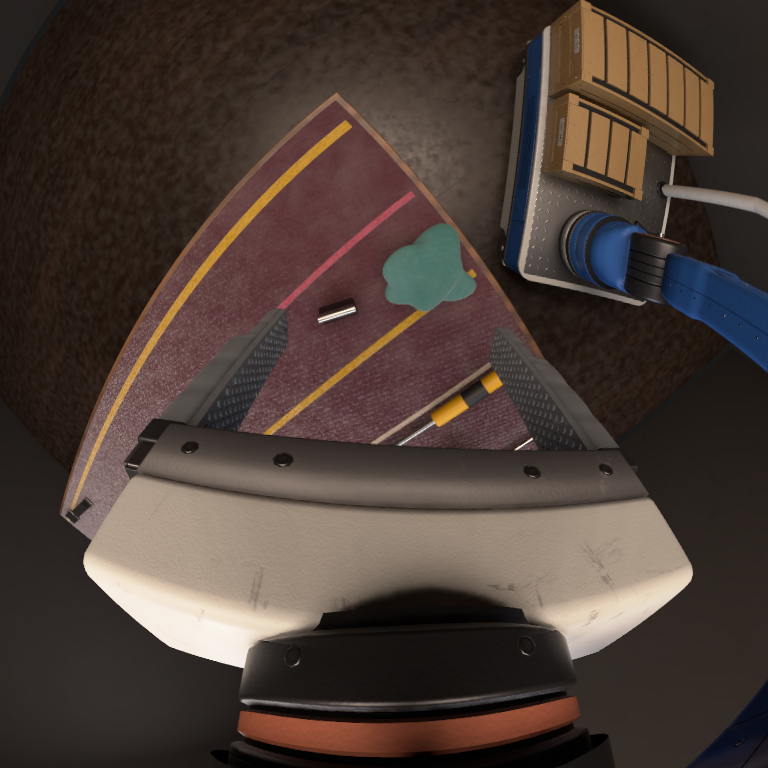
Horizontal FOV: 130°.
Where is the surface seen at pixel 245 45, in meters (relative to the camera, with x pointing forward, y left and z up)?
(0.687, 0.484, 1.183)

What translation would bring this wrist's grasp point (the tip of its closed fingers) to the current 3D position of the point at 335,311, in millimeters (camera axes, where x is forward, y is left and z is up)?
(248, 71, 69)

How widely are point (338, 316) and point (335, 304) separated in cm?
2.0

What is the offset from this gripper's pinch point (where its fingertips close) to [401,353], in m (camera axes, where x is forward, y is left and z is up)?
(0.310, -0.022, 0.016)

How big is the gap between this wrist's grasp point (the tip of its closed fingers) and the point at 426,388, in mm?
350

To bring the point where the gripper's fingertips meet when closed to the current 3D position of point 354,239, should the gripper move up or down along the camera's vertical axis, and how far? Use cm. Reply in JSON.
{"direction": "up", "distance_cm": 16.4}

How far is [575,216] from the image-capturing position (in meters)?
0.741

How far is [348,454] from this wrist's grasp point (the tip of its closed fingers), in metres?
0.138

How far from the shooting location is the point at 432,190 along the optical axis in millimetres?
1001

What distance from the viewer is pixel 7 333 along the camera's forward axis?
1.169 metres

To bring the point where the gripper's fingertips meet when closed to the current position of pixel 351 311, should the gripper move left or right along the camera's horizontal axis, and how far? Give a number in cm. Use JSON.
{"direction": "left", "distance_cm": 4.9}

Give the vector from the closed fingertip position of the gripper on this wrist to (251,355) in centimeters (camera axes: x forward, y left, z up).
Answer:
(-6.3, 6.3, -1.8)

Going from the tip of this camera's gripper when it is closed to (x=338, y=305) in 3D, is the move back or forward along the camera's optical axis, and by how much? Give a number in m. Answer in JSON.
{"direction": "forward", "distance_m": 0.253}

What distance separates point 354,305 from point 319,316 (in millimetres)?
51

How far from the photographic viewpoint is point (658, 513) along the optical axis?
2.38 inches

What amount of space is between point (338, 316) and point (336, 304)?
0.76 inches

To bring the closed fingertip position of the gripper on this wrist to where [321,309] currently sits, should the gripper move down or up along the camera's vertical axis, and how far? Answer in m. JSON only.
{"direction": "up", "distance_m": 0.074}

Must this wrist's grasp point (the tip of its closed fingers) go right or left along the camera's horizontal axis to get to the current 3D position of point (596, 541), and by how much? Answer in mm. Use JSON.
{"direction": "right", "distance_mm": 39}

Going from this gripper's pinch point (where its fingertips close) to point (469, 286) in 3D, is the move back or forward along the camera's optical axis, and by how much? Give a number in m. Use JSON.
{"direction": "forward", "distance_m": 0.250}

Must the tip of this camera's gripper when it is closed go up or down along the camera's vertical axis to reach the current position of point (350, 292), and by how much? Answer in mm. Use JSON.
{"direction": "up", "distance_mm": 99}
